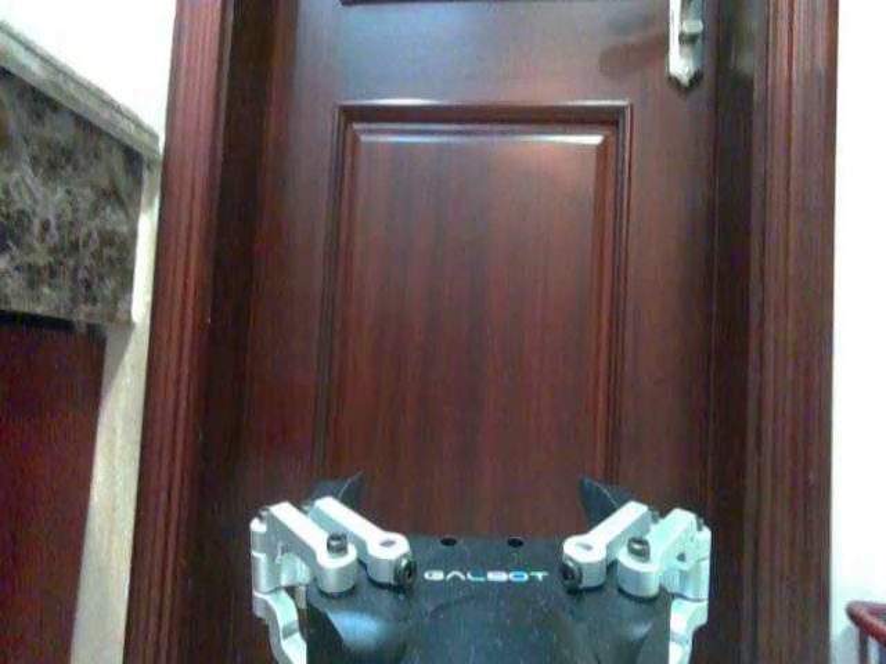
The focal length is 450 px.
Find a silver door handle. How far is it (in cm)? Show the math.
Location: (685, 39)
Endpoints: (669, 44), (703, 44)
Apparent size = 703 - 669 = 34 px
Physical size ≈ 4.6 cm
Depth = focal length × physical size / apparent size = 450 × 4.6 / 34 = 60.9 cm
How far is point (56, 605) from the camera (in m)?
0.58
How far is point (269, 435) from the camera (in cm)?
68.5
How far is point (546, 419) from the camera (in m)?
0.64
